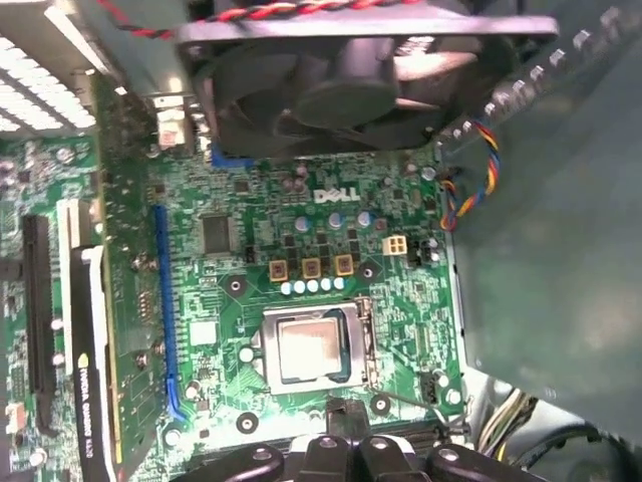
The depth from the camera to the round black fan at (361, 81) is 4.7 in.
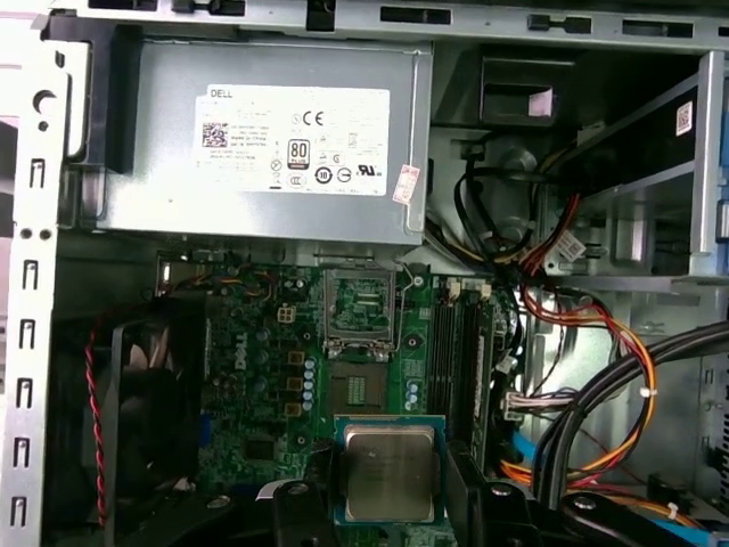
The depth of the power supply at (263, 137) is 7.1 in.
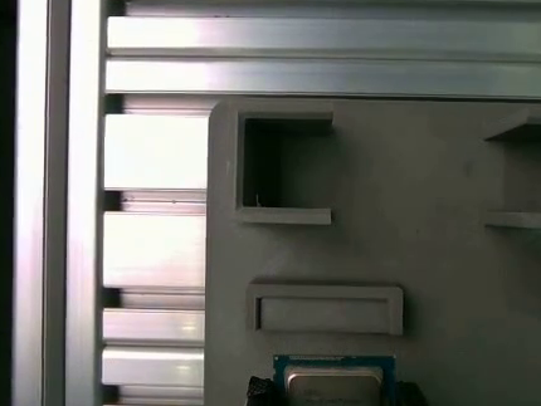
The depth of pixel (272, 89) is 8.0 in.
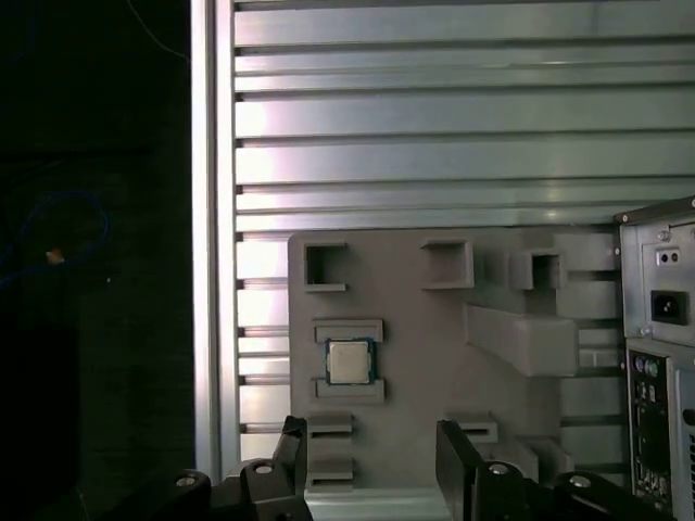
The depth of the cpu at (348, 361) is 13.2 in.
